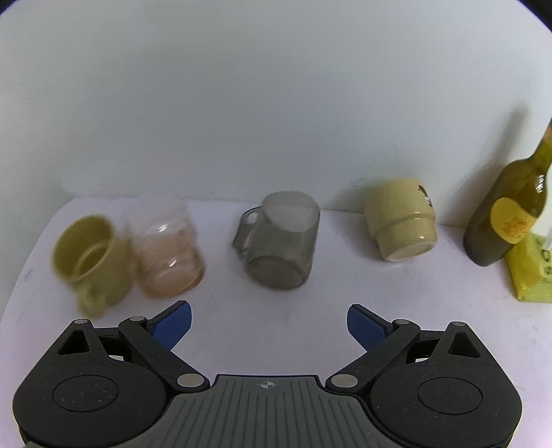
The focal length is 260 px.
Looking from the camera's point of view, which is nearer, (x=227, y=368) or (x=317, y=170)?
(x=227, y=368)

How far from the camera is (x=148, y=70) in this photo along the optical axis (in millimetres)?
216

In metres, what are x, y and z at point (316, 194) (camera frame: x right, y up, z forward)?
(0.061, 0.059, 0.350)

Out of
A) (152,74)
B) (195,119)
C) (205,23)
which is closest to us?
(205,23)

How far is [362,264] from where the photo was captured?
0.321m

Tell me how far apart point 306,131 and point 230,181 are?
0.414 feet

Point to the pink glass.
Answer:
(166, 248)

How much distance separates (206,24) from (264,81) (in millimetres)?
89

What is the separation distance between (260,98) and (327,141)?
92mm

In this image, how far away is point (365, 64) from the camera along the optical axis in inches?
7.91

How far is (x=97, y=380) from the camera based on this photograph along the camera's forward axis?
1.92 inches

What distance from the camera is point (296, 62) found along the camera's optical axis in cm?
21.1

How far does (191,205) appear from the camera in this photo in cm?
37.4

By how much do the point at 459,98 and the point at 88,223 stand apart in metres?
0.455

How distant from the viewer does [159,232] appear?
0.852 ft

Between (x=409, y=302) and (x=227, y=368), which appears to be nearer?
(x=227, y=368)

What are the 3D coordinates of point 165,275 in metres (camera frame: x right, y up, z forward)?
(-0.112, -0.040, 0.250)

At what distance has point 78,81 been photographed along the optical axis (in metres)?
0.211
